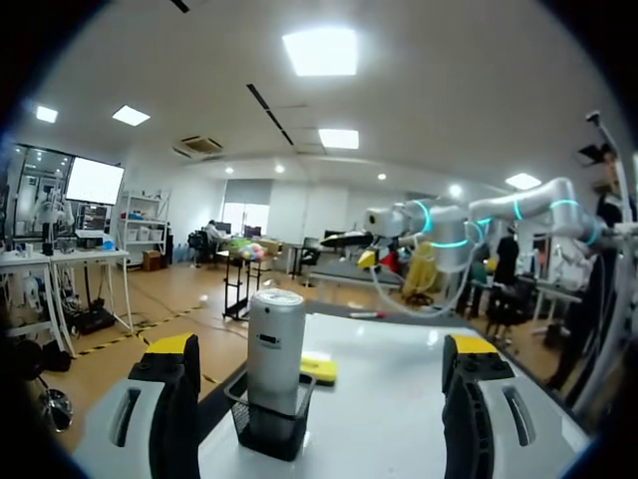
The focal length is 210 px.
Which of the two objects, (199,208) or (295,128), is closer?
(295,128)

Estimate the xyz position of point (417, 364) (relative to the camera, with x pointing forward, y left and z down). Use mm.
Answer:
(384, -207, 262)

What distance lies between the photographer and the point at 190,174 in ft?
14.028

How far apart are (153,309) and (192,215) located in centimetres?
344.6

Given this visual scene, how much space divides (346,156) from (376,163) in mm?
587

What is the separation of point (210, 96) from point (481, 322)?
495.1cm

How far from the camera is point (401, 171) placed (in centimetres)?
385.3

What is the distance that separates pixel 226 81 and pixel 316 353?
100.81 inches

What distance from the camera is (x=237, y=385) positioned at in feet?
0.539

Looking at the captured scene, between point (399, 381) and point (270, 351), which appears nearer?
point (270, 351)

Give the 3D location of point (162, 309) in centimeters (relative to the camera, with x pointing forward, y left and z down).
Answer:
(184.2, 186.2, 72.6)

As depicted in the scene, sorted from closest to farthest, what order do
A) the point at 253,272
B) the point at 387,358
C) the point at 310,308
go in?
the point at 387,358
the point at 310,308
the point at 253,272

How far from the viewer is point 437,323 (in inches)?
25.25

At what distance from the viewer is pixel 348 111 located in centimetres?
225.2

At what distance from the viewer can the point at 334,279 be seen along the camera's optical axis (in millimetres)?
1559

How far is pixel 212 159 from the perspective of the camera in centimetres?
403.7

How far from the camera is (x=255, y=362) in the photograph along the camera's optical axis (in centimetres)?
15.0

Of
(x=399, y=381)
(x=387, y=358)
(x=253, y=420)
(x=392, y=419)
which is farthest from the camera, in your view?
(x=387, y=358)

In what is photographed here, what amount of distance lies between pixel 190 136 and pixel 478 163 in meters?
5.070

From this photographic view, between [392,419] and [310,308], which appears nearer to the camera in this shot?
[392,419]

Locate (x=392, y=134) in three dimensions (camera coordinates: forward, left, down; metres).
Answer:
(2.667, -1.001, -1.655)

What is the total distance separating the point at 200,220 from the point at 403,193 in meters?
5.104

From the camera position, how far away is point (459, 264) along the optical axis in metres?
0.482
